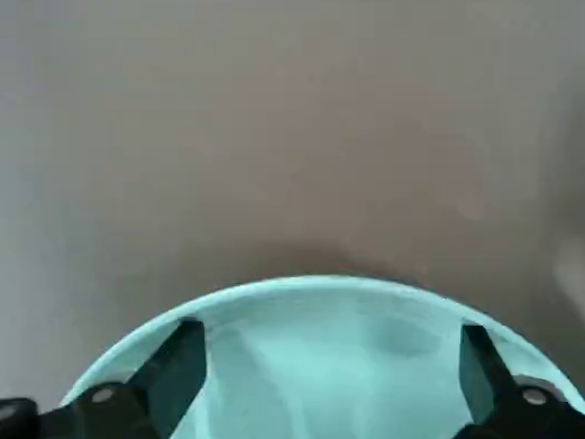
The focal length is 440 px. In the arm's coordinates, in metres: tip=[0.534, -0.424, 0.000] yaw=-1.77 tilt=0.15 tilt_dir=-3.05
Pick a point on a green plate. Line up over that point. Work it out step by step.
Green plate: at (335, 373)
Spot straight below the gripper: (335, 329)
Gap right in the image: about 0.000 m
Gap up in the image: about -0.015 m
Image right, in the arm's axes = (cos(yaw), sin(yaw)) = (cos(-1.77), sin(-1.77)) = (-0.198, -0.980)
Image up, in the arm's axes = (-sin(yaw), cos(yaw)) = (0.980, -0.198)
Move = gap right * image right + gap up * image up = 0.000 * (-0.198, -0.980) + (-0.015) * (0.980, -0.198) = (-0.015, 0.003) m
Goal = tip + move = (0.534, -0.424) + (-0.015, 0.003) = (0.519, -0.421) m
Length of the move = sqrt((-0.015)^2 + 0.003^2) = 0.015 m
Lined up to begin with (within 0.02 m)? 0.015 < 0.02, so yes
